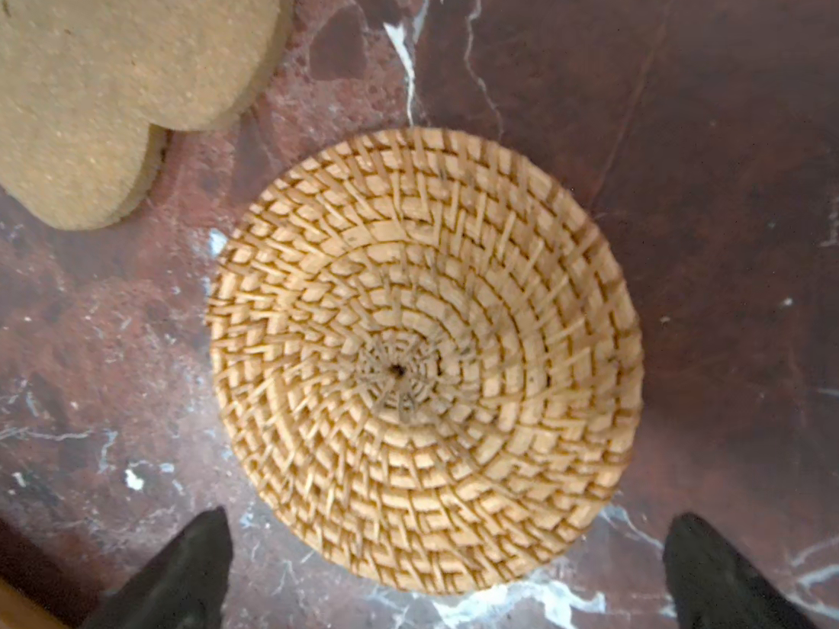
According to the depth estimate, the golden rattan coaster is 12.3cm from the camera.
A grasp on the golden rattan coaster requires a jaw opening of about 10.5cm.
